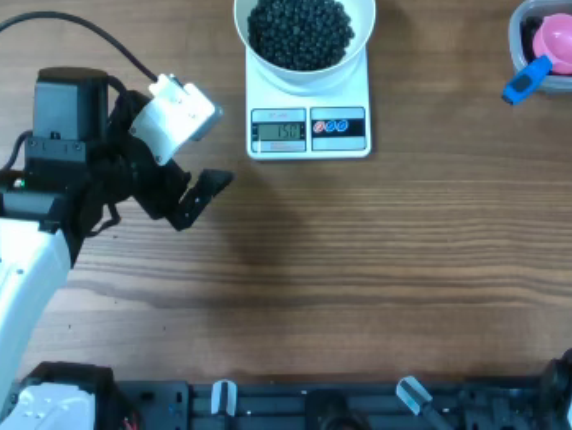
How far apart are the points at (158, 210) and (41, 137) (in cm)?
15.4
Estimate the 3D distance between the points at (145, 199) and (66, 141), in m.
0.14
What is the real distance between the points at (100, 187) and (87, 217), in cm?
3.5
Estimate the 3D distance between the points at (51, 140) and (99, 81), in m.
0.06
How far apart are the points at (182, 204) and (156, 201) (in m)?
0.03
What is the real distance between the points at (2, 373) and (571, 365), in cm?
51.2
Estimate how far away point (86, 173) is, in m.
0.61
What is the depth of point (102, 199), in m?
0.62
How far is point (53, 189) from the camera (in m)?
0.57
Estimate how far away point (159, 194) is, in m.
0.72
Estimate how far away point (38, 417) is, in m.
0.61
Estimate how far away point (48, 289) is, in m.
0.54
